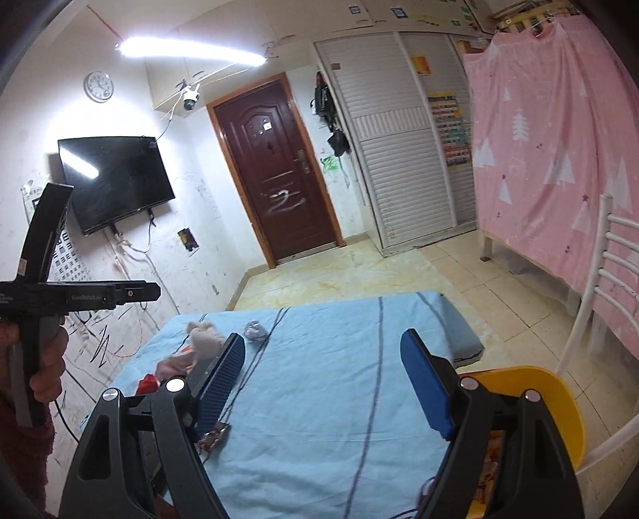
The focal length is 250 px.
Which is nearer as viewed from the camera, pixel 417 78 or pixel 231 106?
pixel 417 78

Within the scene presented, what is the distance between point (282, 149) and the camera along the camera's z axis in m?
2.302

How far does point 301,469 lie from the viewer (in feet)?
0.513

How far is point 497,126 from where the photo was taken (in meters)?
0.962

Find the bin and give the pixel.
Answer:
(551,399)

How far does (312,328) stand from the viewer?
1.112ft

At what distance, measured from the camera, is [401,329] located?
279 millimetres

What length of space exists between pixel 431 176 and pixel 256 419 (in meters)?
2.150

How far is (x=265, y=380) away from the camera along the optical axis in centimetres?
27.4

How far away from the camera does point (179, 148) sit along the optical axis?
1.841 metres

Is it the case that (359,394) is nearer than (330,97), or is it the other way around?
(359,394)

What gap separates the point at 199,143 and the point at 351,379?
276.4 centimetres

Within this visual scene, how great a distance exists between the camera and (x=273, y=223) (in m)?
2.630

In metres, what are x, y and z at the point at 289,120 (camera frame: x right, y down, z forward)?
(-0.323, -1.560, 2.163)

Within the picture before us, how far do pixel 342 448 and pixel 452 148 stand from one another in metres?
2.330

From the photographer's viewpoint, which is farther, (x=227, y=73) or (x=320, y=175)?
(x=320, y=175)

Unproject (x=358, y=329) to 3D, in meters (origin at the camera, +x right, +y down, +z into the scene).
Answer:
(0.048, 0.074, 0.309)

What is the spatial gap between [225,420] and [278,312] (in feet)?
0.682

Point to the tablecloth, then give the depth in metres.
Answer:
(320, 399), 0.227 metres
